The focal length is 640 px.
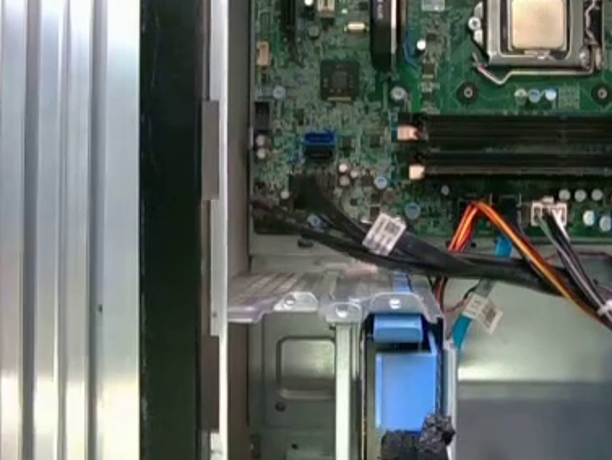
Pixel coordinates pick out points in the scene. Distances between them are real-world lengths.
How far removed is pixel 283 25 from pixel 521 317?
8.48 inches

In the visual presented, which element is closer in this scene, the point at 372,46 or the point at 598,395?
the point at 372,46

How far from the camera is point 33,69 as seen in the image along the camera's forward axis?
0.396 metres

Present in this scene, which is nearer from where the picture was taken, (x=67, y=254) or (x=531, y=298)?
(x=531, y=298)

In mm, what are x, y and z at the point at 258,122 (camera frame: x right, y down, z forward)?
(-25, -59, 355)

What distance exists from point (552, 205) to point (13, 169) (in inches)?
12.26

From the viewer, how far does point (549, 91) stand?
0.336 metres

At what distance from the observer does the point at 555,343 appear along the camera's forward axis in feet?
1.200

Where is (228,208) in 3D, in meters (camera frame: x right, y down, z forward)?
(-0.025, -0.007, 0.214)

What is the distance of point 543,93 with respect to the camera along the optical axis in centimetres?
34.3

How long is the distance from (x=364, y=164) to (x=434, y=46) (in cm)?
7.7

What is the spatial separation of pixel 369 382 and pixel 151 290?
0.263ft

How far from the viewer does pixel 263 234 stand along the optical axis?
36.8 centimetres

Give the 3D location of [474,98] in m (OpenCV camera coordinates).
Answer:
(0.094, -0.073, 0.346)

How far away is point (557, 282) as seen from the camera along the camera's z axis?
0.295m

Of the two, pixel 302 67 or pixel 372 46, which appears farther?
pixel 302 67

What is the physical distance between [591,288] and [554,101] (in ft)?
0.365

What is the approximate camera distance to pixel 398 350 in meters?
0.222

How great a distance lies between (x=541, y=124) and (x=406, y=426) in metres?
0.194

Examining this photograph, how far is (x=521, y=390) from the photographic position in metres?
0.369

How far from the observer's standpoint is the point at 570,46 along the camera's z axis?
1.100 ft

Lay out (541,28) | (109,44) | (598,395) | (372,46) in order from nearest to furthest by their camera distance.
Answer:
(372,46), (541,28), (598,395), (109,44)

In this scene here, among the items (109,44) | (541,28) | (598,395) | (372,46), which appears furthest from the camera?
(109,44)
